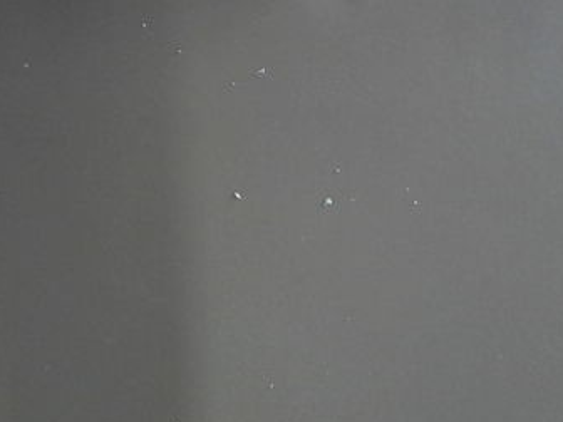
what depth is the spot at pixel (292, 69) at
Roughly 329 mm.
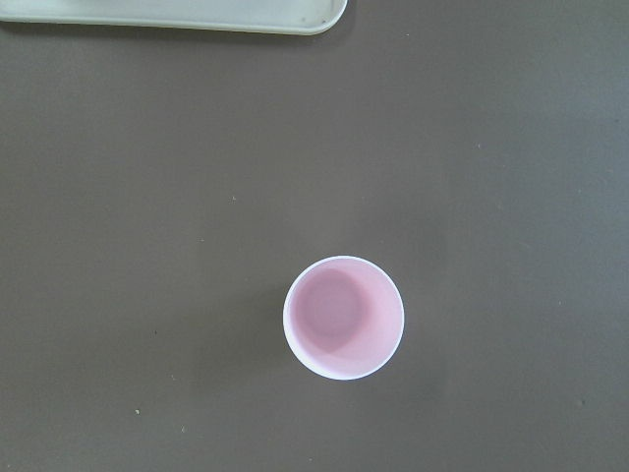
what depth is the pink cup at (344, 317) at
Roughly 365 mm.
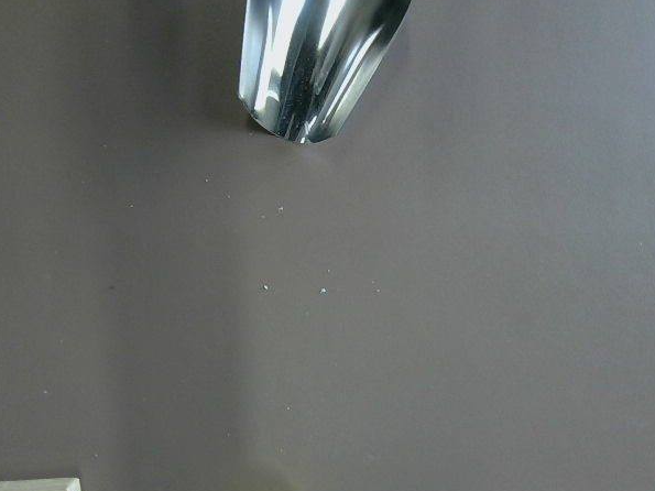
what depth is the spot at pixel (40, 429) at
Roughly 359 mm.
